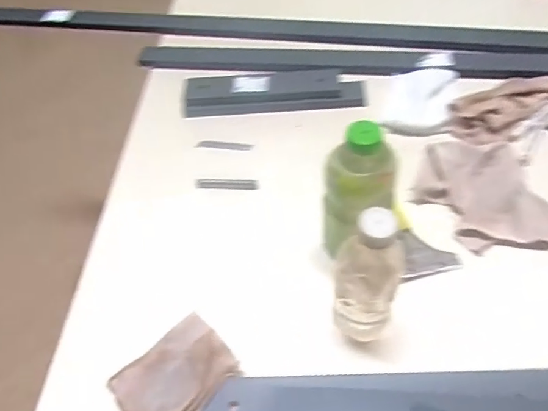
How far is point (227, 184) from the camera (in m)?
0.779
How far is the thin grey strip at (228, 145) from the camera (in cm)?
82.3
